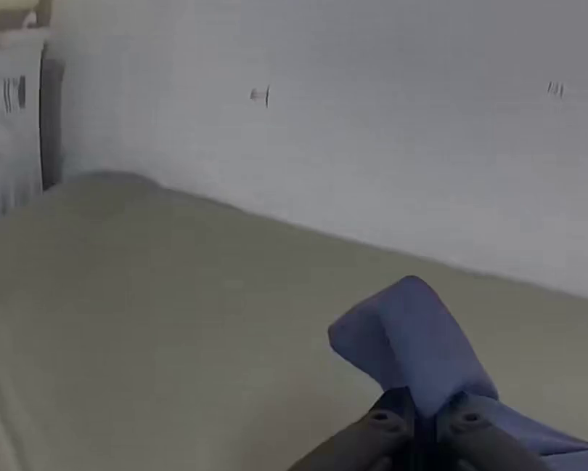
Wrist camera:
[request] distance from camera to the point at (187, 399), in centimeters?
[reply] 50.4 cm
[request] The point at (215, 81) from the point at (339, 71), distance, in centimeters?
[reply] 29.4 cm
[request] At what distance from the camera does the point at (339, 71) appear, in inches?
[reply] 33.3 in
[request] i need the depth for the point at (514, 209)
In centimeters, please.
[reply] 86.9 cm
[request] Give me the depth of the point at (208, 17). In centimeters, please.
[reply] 86.9 cm
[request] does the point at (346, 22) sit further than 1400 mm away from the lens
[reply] No
